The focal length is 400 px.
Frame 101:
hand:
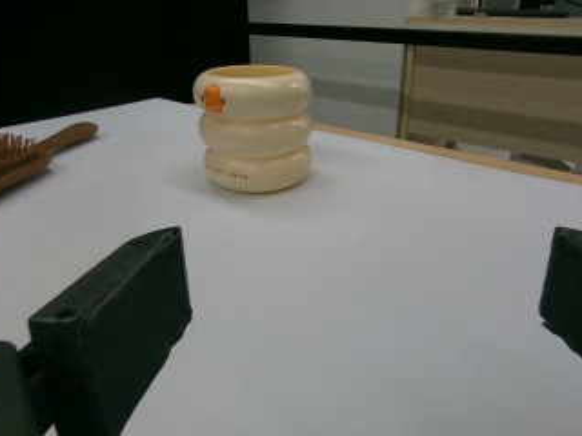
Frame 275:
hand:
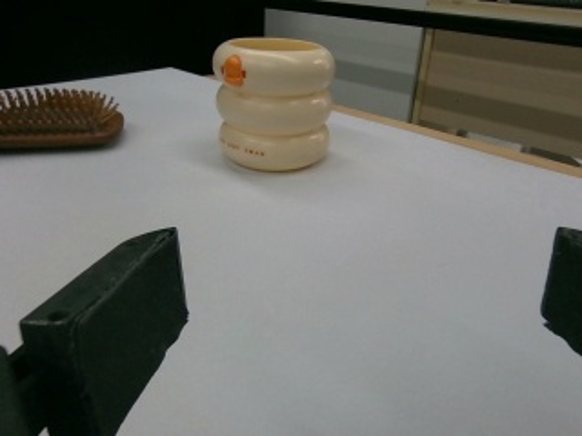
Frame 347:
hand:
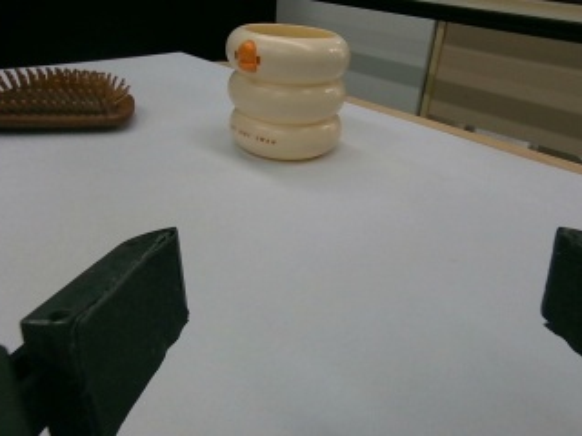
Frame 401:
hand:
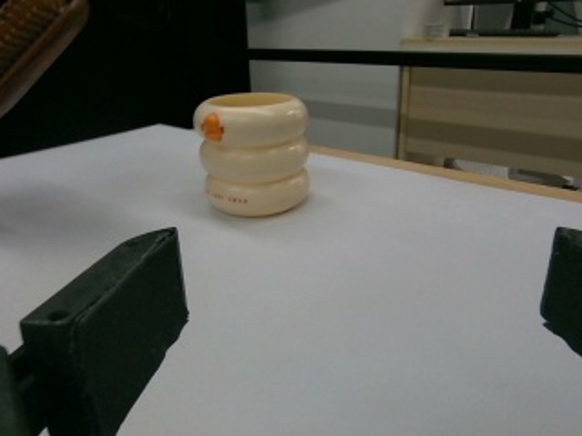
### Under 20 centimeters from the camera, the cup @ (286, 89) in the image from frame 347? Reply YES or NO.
NO

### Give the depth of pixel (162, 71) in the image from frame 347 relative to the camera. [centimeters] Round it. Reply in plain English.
Approximately 59 centimeters.

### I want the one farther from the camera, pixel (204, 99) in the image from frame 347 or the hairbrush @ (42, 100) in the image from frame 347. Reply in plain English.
Pixel (204, 99) in the image from frame 347 is the more distant one.

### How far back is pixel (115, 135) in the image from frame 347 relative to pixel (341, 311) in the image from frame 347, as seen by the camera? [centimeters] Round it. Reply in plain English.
18 centimeters farther.

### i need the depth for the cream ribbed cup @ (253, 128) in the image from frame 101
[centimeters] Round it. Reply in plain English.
It's about 33 centimeters away.

